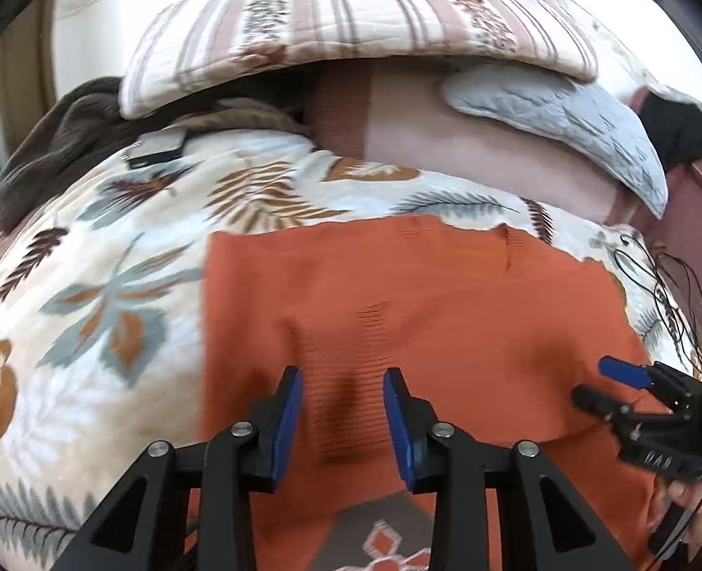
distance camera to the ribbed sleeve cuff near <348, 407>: 0.14 m.
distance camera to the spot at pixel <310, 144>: 0.42 m.
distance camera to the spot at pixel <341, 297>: 0.20 m.
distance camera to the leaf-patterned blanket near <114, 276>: 0.19 m.
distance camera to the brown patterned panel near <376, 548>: 0.10 m.
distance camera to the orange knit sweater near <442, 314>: 0.20 m.
